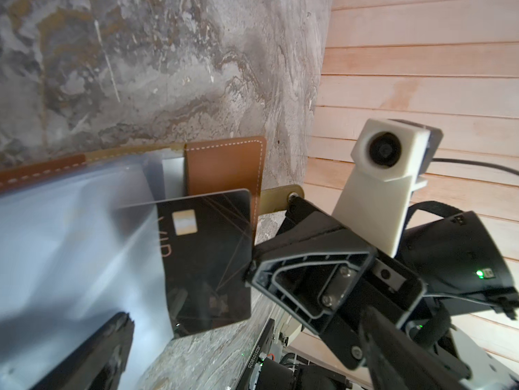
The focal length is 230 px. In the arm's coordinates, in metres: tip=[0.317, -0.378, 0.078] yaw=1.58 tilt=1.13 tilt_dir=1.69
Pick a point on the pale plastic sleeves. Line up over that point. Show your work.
Pale plastic sleeves: at (27, 244)
Going straight down, the gripper lands at: (170, 293)
Gap right in the image ≈ -0.038 m
Gap up in the image ≈ 0.044 m
Image right, in the arm's axes = (cos(yaw), sin(yaw)) = (cos(1.58), sin(1.58)) = (-0.009, 1.000)
Image up, in the arm's axes = (-sin(yaw), cos(yaw)) = (-1.000, -0.009)
Move = gap right · image right + gap up · image up = -0.038 · (-0.009, 1.000) + 0.044 · (-1.000, -0.009) = (-0.044, -0.038) m
New position = tip + move = (0.317, -0.378) + (-0.044, -0.038) = (0.273, -0.416) m
Length of the move = √((-0.044)² + (-0.038)²) = 0.058 m
Lined up to begin with (within 0.02 m)? 0.058 ≥ 0.02, so no
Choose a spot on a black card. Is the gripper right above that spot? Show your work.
Black card: at (207, 255)
Going straight down, the gripper lands at: (170, 293)
Gap right in the image ≈ 0.013 m
Gap up in the image ≈ 0.015 m
Image right, in the arm's axes = (cos(yaw), sin(yaw)) = (cos(1.58), sin(1.58)) = (-0.009, 1.000)
Image up, in the arm's axes = (-sin(yaw), cos(yaw)) = (-1.000, -0.009)
Move = gap right · image right + gap up · image up = 0.013 · (-0.009, 1.000) + 0.015 · (-1.000, -0.009) = (-0.015, 0.013) m
New position = tip + move = (0.317, -0.378) + (-0.015, 0.013) = (0.302, -0.365) m
Length of the move = √((-0.015)² + 0.013²) = 0.01985 m
Lined up (within 0.02 m)? 0.01985 < 0.02, so yes
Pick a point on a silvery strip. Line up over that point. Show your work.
Silvery strip: at (172, 176)
Going straight down, the gripper lands at: (170, 293)
Gap right in the image ≈ 0.019 m
Gap up in the image ≈ 0.047 m
Image right, in the arm's axes = (cos(yaw), sin(yaw)) = (cos(1.58), sin(1.58)) = (-0.009, 1.000)
Image up, in the arm's axes = (-sin(yaw), cos(yaw)) = (-1.000, -0.009)
Move = gap right · image right + gap up · image up = 0.019 · (-0.009, 1.000) + 0.047 · (-1.000, -0.009) = (-0.047, 0.019) m
New position = tip + move = (0.317, -0.378) + (-0.047, 0.019) = (0.270, -0.359) m
Length of the move = √((-0.047)² + 0.019²) = 0.051 m
Lined up to begin with (within 0.02 m)? 0.051 ≥ 0.02, so no
